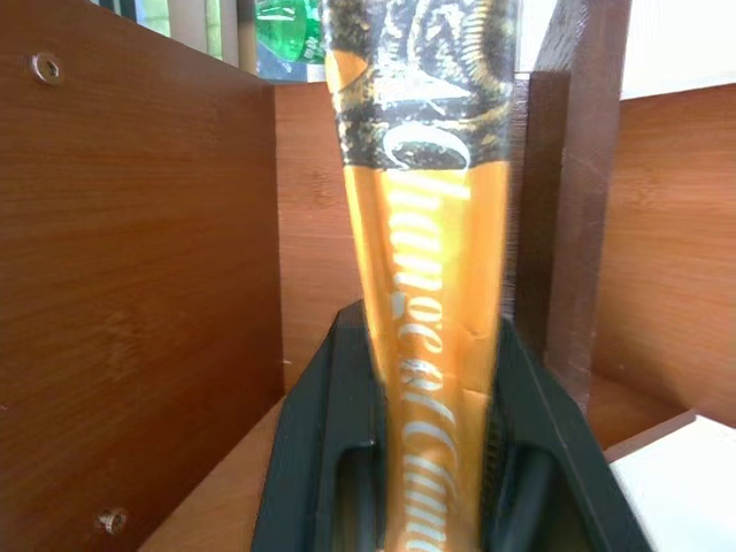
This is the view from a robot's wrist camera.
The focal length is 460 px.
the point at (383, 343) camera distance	6 cm
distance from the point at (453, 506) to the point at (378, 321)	3 cm
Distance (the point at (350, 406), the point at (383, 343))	1 cm
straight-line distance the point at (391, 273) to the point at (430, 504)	4 cm
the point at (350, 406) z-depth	6 cm
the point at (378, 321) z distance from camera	6 cm
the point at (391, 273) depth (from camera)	6 cm
